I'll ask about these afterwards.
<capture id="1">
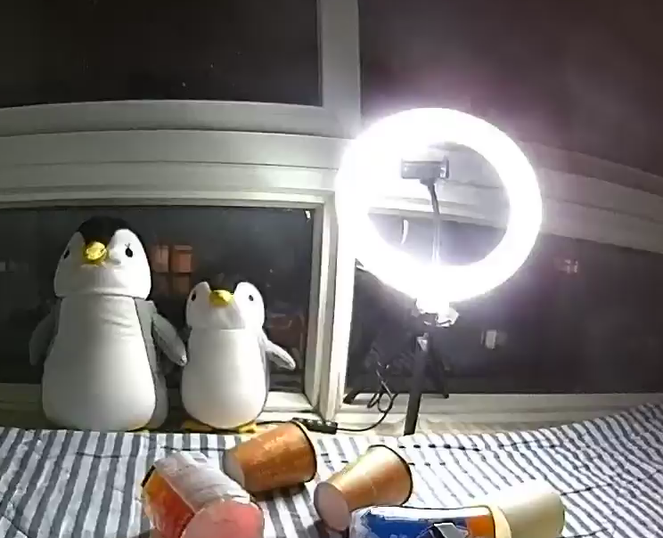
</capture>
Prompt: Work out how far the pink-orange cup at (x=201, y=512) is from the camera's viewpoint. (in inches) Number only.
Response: 15.2

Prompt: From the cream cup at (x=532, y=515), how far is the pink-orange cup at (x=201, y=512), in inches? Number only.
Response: 11.9

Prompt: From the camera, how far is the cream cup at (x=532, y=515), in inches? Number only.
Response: 17.7

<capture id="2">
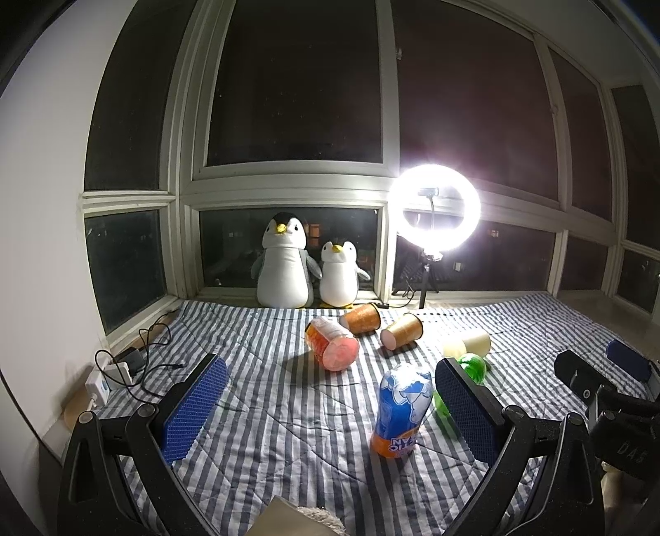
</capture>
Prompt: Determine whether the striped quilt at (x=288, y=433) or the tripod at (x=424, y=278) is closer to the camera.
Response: striped quilt

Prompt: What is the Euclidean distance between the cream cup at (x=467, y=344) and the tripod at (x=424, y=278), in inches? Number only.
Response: 13.8

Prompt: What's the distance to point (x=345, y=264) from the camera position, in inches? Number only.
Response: 30.2

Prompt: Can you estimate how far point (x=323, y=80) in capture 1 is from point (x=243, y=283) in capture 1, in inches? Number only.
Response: 12.7

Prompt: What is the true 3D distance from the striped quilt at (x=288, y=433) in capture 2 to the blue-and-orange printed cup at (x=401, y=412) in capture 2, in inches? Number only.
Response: 6.9

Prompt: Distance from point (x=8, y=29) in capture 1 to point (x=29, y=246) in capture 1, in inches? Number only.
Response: 14.0

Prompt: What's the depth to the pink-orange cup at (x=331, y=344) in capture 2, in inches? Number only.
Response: 17.9

